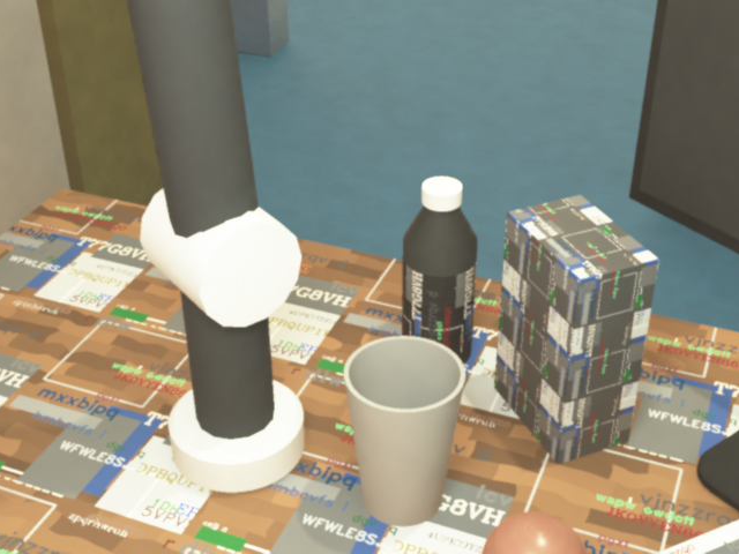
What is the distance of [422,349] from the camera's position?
2.417 ft

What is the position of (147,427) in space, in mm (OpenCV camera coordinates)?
(-170, 115, 831)

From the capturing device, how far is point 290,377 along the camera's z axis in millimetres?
880

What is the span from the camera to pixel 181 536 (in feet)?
2.42

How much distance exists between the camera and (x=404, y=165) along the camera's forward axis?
2541 millimetres

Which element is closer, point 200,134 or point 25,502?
point 200,134

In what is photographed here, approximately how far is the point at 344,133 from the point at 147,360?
6.031 feet

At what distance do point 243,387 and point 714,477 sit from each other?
33.6 cm

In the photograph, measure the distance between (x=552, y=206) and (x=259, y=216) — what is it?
0.23 m

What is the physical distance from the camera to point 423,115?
276.3 cm

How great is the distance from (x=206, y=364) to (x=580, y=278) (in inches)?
10.01

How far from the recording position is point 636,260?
2.373 feet

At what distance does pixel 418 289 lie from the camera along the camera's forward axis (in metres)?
0.85

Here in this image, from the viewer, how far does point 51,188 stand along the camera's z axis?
1.13 meters

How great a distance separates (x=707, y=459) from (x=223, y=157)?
41.0 cm

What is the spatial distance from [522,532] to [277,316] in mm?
363

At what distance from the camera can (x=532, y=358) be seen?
79.2 centimetres

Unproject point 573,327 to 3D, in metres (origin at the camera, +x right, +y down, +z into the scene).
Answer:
(0.136, 0.033, 0.727)

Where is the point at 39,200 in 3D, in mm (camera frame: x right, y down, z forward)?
(-338, -79, 1113)
